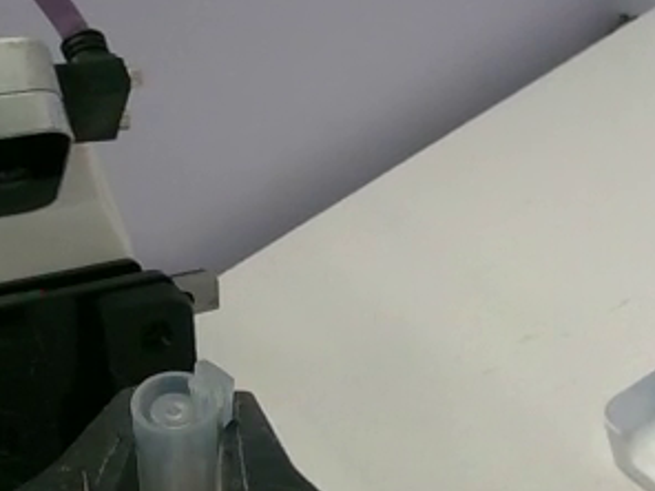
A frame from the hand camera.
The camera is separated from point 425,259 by 74 centimeters.
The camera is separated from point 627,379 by 57 centimeters.
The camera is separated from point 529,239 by 71 centimeters.
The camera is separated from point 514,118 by 86 centimeters.
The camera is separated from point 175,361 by 20 centimeters.
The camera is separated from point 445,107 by 93 centimeters.
